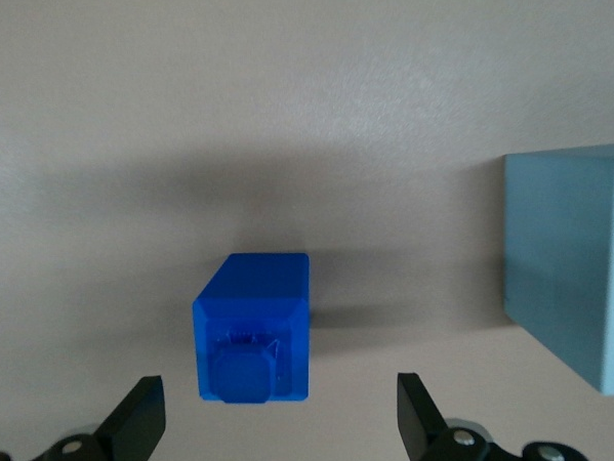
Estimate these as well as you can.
Input: How far is the table near 284,92 to point 613,227?
A. 15.4 cm
B. 32.9 cm
C. 70.0 cm
Output: A
Input: Quick check: how far is point 248,342 from point 126,15?
A. 11.9 cm
B. 8.1 cm
C. 17.3 cm
Output: C
Input: farther from camera: point 248,342 or point 208,144?
A. point 248,342
B. point 208,144
Output: B
Input: Which sits further from the lens, the table near 284,92 or point 585,155?
A. the table near 284,92
B. point 585,155
Output: A
Input: Is point 126,15 at a shallower depth than point 613,227?
A. Yes
B. No
Output: B
Input: What's the range from the camera to point 92,208?
A. 21.8 cm
B. 15.1 cm
C. 31.4 cm
D. 10.5 cm
Output: A
Input: Camera distance of point 344,404?
A. 110.3 cm
B. 11.1 cm
C. 23.9 cm
D. 51.3 cm
Output: C
